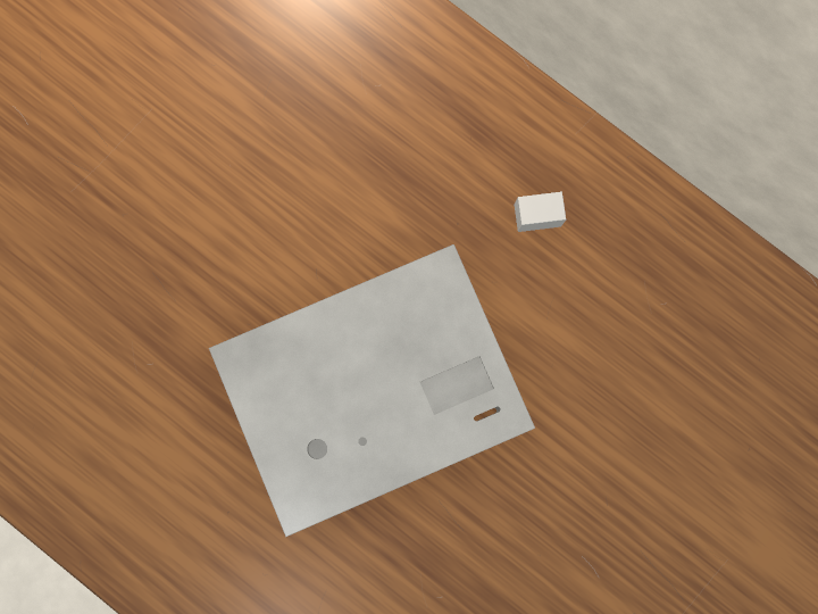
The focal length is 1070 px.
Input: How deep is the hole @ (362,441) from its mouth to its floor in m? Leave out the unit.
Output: 0.004
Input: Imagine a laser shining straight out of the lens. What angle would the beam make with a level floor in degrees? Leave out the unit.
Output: 83
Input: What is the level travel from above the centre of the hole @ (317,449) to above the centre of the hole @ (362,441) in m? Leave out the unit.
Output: 0.037
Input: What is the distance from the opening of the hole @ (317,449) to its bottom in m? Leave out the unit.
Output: 0.010
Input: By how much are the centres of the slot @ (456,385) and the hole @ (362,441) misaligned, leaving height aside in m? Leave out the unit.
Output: 0.088
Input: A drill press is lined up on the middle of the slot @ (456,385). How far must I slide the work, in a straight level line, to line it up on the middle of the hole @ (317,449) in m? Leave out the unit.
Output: 0.123
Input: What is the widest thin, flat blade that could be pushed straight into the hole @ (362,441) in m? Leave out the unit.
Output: 0.007
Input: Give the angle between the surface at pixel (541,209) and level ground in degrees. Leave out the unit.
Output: 0
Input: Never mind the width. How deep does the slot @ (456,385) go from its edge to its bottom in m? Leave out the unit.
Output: 0.004
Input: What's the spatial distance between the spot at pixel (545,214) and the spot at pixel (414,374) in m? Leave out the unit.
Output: 0.172
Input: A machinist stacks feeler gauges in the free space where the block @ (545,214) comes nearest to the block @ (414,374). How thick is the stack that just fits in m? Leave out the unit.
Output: 0.059
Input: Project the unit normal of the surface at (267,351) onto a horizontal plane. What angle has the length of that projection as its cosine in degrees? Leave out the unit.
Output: 90
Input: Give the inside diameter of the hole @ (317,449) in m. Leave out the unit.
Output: 0.016
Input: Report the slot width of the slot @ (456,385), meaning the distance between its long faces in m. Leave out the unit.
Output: 0.029
